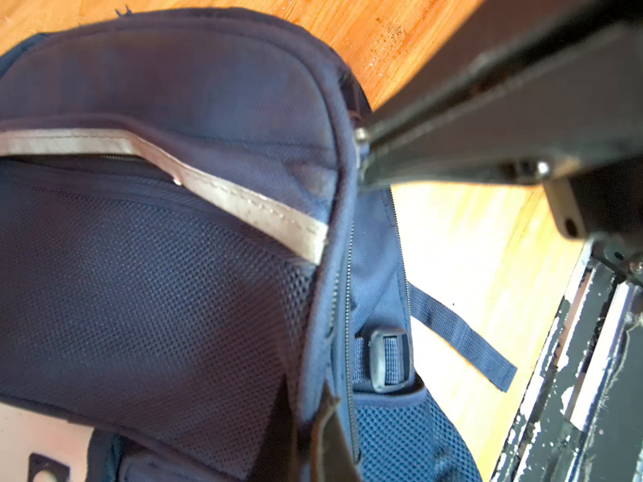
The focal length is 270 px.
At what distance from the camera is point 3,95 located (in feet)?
0.422

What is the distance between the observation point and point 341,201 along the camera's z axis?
72 millimetres

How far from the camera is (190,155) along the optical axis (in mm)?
81

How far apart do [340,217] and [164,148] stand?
62mm

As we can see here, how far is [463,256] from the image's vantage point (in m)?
0.276

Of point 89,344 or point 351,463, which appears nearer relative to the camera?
point 351,463

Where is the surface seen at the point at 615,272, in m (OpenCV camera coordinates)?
(0.302, 0.030, 0.304)

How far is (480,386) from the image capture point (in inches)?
10.39

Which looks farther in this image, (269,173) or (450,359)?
(450,359)

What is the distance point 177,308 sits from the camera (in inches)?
4.00

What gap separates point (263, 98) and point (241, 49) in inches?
0.79

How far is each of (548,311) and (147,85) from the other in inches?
14.38

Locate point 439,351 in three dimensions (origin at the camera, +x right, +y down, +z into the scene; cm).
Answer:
(10.7, 9.4, 26.1)

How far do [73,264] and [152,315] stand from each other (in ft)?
0.150

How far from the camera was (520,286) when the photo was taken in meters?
0.283

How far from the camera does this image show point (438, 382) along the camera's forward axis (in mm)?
257

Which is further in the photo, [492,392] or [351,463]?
[492,392]
